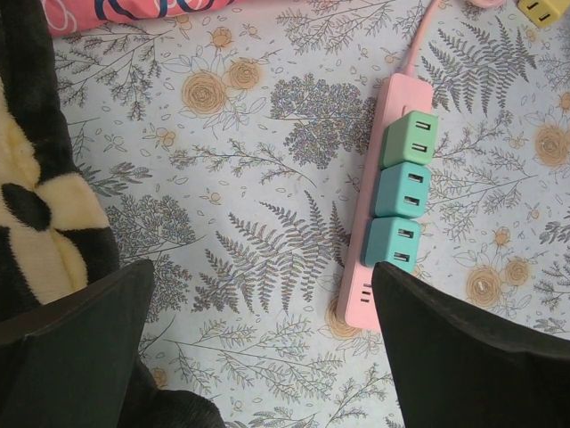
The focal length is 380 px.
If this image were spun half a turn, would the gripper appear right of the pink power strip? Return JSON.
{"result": "yes"}
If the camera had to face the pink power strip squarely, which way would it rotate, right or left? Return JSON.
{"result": "right"}
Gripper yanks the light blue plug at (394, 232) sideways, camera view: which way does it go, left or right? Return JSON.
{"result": "left"}
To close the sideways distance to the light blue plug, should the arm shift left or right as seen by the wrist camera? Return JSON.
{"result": "right"}
